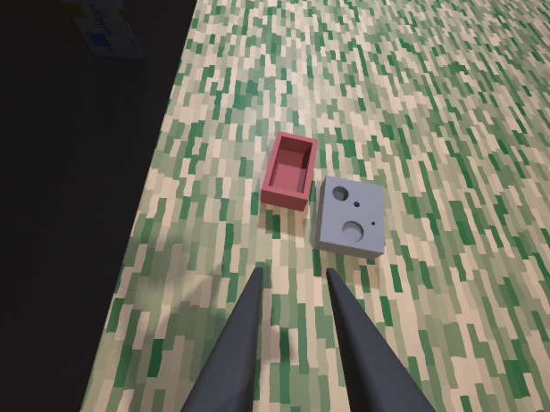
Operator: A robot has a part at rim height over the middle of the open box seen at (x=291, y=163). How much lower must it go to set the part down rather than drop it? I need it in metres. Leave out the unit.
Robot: 0.027
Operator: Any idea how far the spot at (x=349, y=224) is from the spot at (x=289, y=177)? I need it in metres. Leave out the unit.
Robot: 0.095
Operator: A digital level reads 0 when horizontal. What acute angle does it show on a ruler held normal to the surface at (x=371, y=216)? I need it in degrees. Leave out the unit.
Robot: 90
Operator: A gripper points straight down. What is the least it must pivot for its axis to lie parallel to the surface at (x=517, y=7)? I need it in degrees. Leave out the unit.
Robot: 90
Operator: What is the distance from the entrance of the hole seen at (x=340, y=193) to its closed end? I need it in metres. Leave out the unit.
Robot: 0.013
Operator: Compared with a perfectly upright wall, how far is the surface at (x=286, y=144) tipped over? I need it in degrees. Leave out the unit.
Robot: 0
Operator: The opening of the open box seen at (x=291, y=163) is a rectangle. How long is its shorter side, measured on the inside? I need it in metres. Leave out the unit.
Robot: 0.040
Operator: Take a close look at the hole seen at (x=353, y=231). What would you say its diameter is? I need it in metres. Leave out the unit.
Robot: 0.024
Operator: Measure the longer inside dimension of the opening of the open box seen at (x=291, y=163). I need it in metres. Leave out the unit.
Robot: 0.075
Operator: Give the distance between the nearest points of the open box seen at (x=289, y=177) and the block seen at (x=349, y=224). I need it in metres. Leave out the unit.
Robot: 0.017
